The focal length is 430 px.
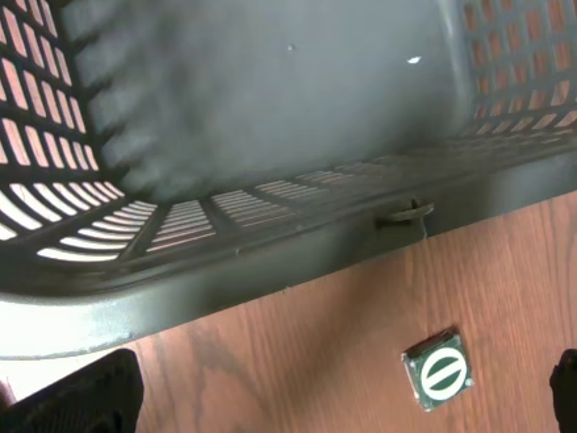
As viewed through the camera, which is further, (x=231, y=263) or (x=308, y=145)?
(x=308, y=145)

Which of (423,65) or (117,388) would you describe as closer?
(117,388)

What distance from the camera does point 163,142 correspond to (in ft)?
1.29

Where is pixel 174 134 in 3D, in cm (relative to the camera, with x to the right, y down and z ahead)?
(-10.0, -7.2, 39.5)

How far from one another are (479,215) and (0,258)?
0.17 m

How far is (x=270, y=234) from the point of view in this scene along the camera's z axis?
14.8 centimetres

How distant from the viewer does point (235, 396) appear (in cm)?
42.5

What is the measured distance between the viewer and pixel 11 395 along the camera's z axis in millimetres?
390

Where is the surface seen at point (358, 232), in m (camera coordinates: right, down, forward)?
(0.025, 0.006, 0.148)

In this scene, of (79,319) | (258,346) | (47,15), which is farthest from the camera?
(258,346)

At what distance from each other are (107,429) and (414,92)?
0.42 meters

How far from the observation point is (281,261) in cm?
14.2

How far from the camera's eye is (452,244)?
0.47 meters

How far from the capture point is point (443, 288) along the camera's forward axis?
0.47 meters

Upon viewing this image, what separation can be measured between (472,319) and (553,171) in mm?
353

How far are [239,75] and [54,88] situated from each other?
0.15 metres

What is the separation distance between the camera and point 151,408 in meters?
0.41

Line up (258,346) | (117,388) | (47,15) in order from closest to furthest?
(117,388) < (47,15) < (258,346)

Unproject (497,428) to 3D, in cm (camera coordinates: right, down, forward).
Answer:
(25.5, 25.9, 48.6)

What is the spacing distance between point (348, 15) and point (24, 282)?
0.39 metres

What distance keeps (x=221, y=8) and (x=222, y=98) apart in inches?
3.17

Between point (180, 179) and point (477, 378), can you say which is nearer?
point (180, 179)

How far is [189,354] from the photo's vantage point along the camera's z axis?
1.366 feet
